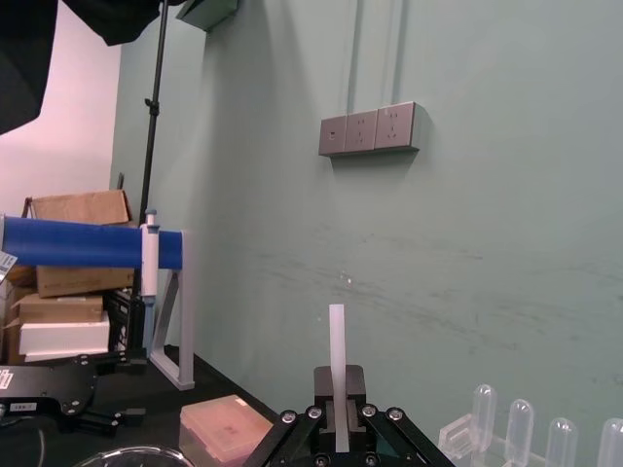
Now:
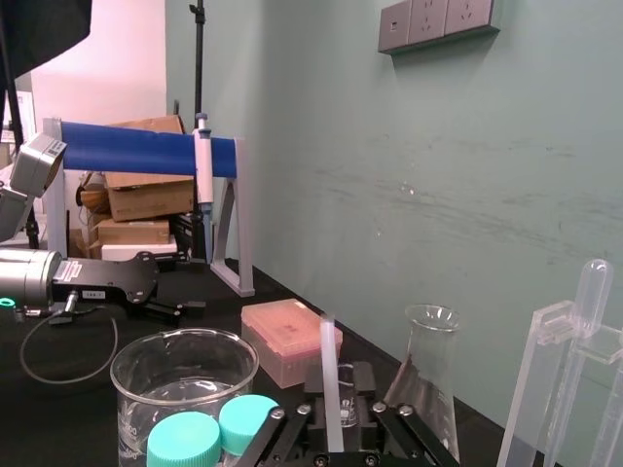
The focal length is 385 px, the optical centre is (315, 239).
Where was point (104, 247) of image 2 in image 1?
[25, 326]
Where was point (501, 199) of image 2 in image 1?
[427, 293]
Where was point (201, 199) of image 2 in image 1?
[144, 292]
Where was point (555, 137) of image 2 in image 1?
[467, 242]
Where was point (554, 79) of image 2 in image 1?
[463, 194]
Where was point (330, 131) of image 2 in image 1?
[274, 219]
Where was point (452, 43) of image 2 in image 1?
[381, 154]
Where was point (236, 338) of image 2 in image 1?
[180, 456]
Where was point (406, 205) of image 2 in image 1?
[344, 293]
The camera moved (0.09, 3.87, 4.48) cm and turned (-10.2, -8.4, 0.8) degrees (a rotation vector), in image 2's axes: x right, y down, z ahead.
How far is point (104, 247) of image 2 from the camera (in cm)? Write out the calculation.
Same point in image 1: (25, 326)
Lens distortion: small
With the camera's turn undone = (25, 326) rotated by (10.2, 8.4, -0.8) degrees = (111, 255)
Disparity in y = 255 - 247 = 8 px, too small to triangulate
Depth by eye ≈ 164.4 cm
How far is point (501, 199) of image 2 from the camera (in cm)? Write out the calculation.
Same point in image 1: (427, 293)
Lens distortion: small
With the camera's turn undone = (427, 293) rotated by (10.2, 8.4, -0.8) degrees = (491, 223)
Disparity in y = 223 - 199 = 24 px
Pixels from centre = 223 - 239 = -16 px
Depth = (focal length * move down - pixels from centre * move ahead) / disparity = (385 * 3.87 - (-16) * 4.48) / 24 = (1489.95 - (-71.68)) / 24 = 1561.63 / 24 = 65.1 cm
